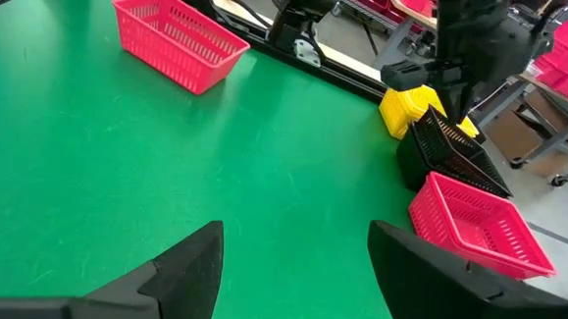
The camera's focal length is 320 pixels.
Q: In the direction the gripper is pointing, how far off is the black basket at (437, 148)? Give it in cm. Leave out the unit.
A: 33.4
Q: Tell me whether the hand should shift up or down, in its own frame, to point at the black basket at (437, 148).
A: down
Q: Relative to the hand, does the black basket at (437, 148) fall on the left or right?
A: right
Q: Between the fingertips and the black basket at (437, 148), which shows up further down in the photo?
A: the fingertips
